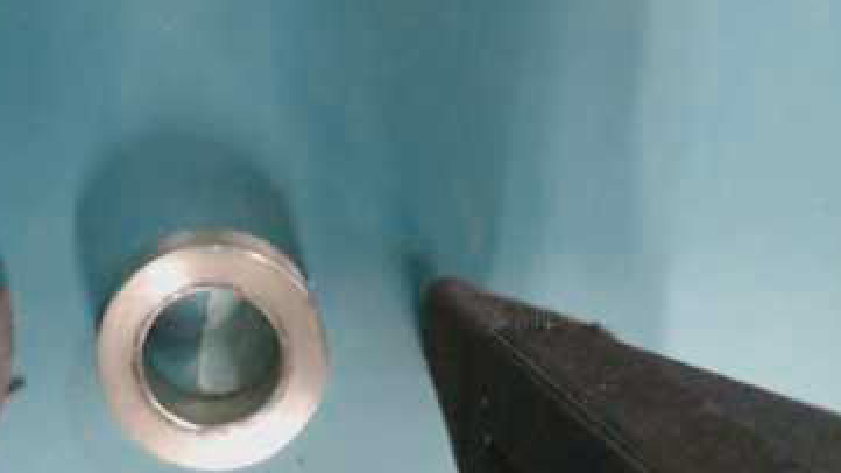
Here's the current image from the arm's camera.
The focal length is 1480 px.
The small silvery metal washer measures 2.3 cm across.
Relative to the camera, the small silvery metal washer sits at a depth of 14.9 cm.
